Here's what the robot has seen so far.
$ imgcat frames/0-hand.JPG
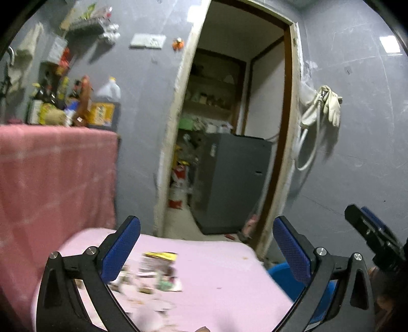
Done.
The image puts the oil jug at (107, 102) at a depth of 52 cm.
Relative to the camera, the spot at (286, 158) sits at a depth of 89 cm.
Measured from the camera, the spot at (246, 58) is 177 cm away.
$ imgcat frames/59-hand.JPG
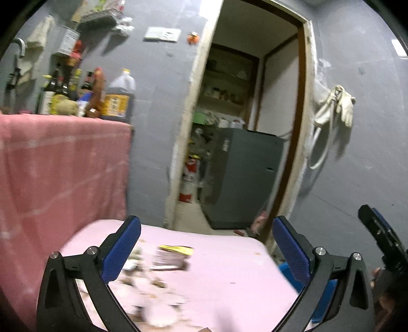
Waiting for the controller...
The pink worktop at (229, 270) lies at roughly 27 cm from the camera.
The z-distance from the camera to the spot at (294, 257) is 7 cm.
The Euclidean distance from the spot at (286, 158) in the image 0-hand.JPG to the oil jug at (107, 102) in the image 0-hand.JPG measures 101 cm.
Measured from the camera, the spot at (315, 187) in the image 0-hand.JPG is 76 cm away.
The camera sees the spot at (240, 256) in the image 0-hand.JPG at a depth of 34 cm.
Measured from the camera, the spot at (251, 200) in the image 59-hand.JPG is 127 cm away.
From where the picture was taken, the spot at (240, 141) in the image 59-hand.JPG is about 112 cm away.
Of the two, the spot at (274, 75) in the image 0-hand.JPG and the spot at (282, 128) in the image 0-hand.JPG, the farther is the spot at (274, 75) in the image 0-hand.JPG.
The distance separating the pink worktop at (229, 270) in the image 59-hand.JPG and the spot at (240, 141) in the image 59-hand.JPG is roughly 97 cm.
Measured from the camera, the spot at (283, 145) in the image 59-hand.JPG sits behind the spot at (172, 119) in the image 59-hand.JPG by 55 cm.
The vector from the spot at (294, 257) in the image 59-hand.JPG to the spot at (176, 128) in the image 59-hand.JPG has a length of 69 cm.
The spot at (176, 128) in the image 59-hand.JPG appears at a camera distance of 69 cm.
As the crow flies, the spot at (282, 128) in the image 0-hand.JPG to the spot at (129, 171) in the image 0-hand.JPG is 96 cm.
